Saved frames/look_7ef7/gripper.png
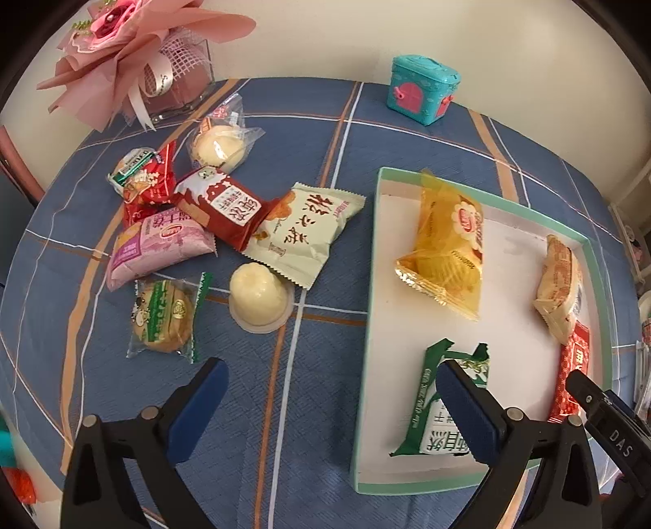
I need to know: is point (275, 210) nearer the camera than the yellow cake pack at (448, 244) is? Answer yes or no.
No.

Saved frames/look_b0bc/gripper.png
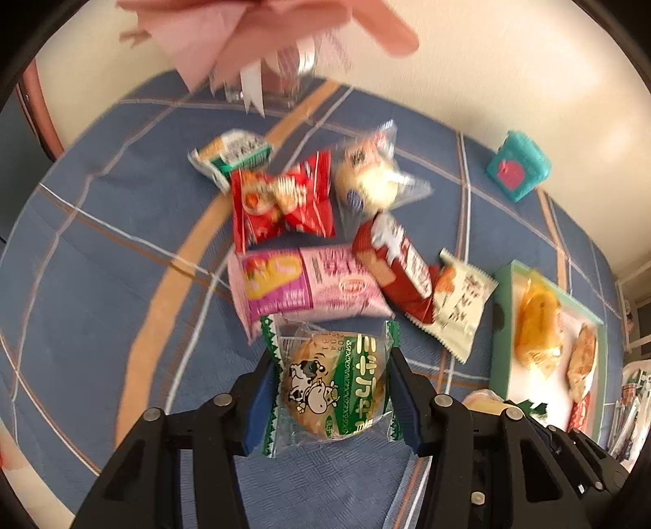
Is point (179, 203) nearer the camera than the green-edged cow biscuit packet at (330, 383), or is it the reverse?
green-edged cow biscuit packet at (330, 383)

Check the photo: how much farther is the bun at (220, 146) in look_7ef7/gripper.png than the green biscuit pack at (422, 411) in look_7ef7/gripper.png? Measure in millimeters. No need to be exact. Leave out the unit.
54

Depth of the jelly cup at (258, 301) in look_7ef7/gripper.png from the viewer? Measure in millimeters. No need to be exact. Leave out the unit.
143

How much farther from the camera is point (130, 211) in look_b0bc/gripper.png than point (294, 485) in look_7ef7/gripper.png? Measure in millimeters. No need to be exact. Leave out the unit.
55

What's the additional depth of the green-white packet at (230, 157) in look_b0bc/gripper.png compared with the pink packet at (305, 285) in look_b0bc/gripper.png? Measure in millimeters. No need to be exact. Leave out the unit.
41

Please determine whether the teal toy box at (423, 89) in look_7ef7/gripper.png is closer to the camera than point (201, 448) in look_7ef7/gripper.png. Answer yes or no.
No.

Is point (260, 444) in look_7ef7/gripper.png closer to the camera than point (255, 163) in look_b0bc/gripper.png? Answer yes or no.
Yes.

